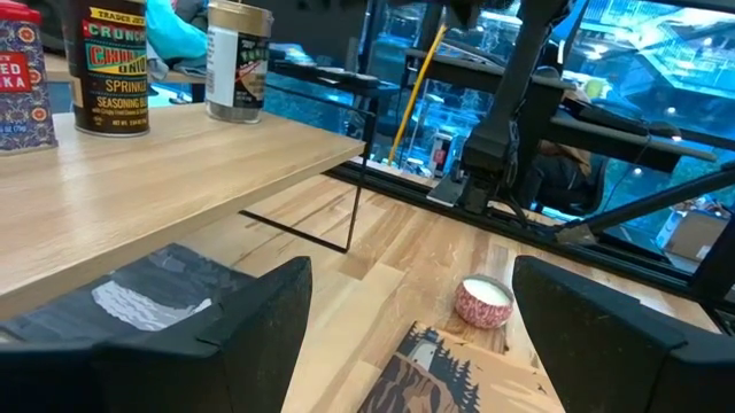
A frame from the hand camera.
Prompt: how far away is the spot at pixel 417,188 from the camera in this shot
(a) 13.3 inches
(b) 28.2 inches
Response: (b) 28.2 inches

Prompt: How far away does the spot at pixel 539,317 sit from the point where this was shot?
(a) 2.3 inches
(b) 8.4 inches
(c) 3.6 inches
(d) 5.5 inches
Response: (c) 3.6 inches

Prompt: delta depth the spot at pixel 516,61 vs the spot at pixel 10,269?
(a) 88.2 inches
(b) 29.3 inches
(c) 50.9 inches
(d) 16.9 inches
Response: (d) 16.9 inches

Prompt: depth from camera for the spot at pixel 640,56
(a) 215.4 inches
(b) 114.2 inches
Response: (b) 114.2 inches

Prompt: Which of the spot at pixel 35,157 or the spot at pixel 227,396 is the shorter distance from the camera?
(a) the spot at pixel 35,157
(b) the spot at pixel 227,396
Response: (b) the spot at pixel 227,396

